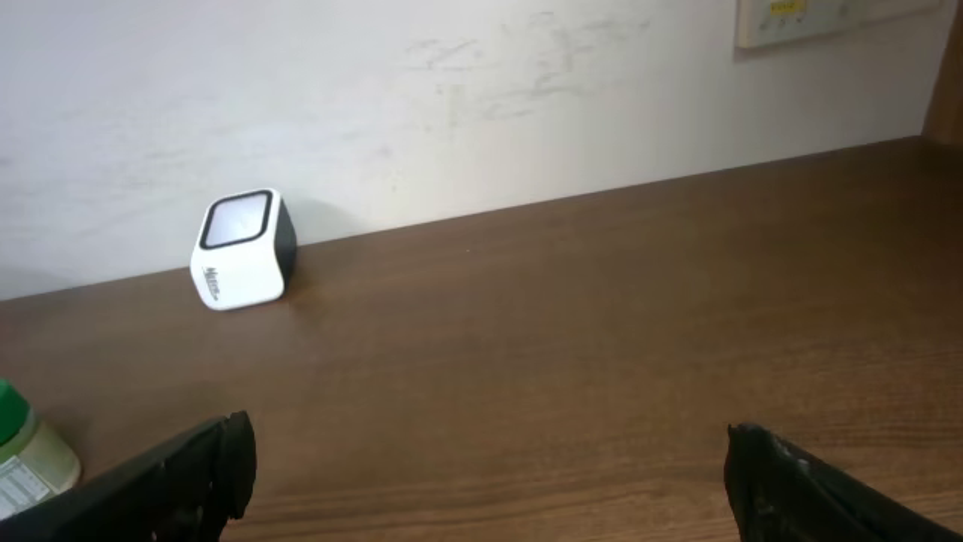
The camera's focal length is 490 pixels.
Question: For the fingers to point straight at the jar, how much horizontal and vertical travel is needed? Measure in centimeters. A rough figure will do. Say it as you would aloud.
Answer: Left: twenty-eight centimetres, down: seventeen centimetres.

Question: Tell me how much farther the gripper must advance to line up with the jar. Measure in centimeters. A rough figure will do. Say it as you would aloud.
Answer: Sixteen centimetres.

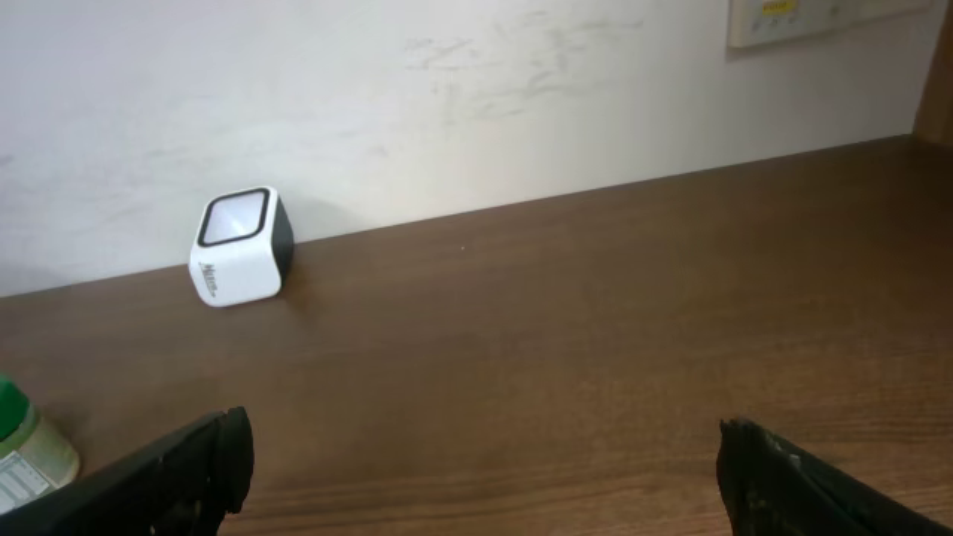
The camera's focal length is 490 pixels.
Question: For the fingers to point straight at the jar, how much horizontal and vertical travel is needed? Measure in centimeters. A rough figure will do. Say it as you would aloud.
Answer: Left: twenty-eight centimetres, down: seventeen centimetres.

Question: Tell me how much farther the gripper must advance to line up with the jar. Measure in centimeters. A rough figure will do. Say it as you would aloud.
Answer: Sixteen centimetres.

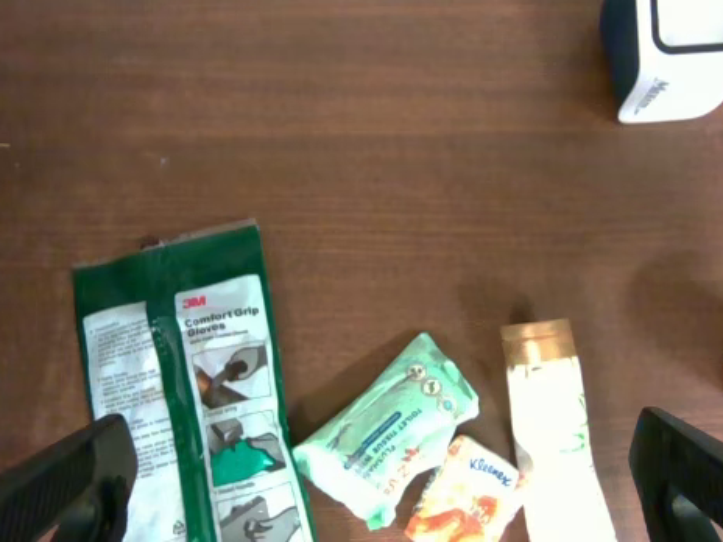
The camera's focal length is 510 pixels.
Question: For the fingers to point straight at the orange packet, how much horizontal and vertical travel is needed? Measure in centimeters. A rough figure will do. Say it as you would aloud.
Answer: Right: five centimetres, down: twenty-one centimetres.

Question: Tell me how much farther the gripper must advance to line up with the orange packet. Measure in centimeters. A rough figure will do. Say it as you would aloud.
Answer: Fifteen centimetres.

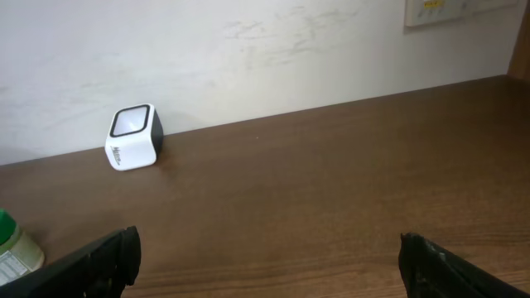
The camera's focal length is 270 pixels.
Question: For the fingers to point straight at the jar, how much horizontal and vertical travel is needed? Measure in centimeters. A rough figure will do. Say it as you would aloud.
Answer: Left: twenty-eight centimetres, down: seventeen centimetres.

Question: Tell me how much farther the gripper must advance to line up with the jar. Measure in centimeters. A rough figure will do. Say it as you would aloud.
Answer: Sixteen centimetres.

